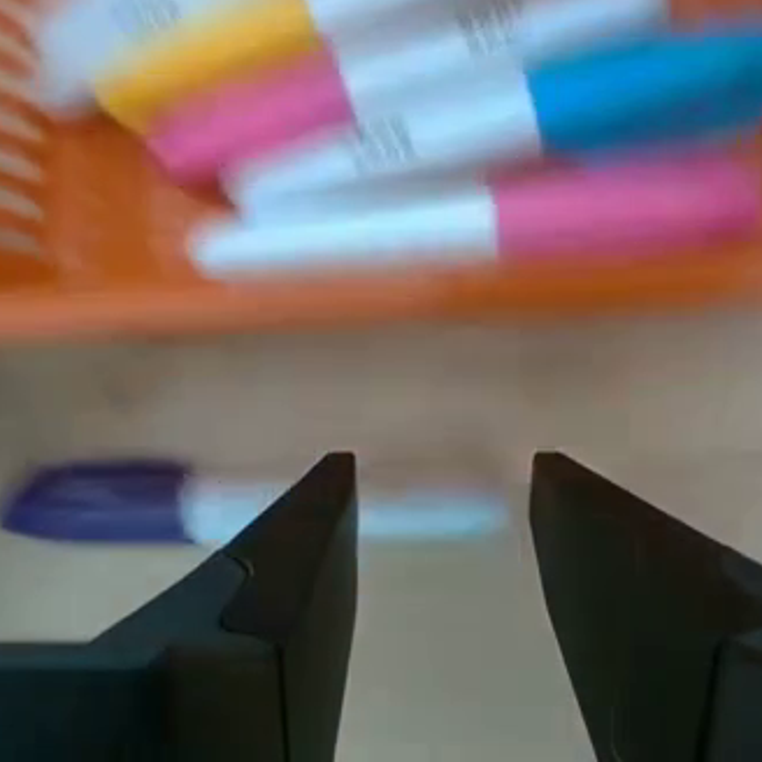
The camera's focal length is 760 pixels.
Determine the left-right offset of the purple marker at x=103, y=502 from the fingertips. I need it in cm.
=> 5.7 cm left.
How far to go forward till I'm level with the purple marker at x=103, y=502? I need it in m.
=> Approx. 0.016 m.
